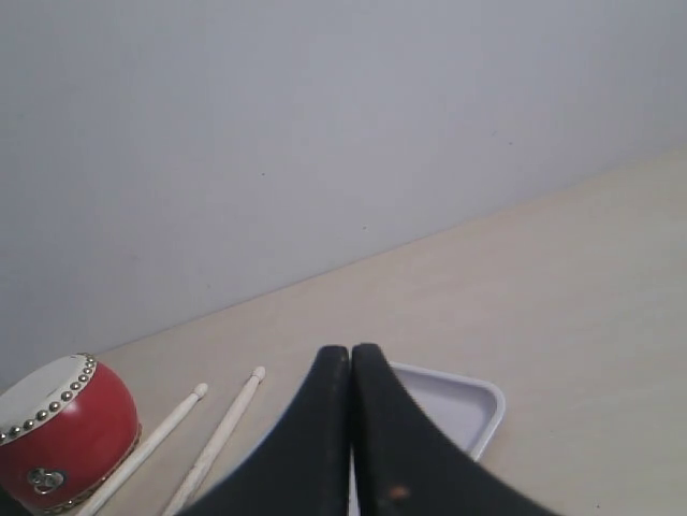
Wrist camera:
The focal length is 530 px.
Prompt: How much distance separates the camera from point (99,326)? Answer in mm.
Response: 808

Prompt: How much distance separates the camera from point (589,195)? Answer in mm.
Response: 630

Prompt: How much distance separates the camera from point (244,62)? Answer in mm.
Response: 607

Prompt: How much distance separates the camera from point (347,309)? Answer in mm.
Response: 627

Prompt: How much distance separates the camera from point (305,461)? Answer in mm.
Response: 73

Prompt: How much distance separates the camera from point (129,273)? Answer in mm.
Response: 759

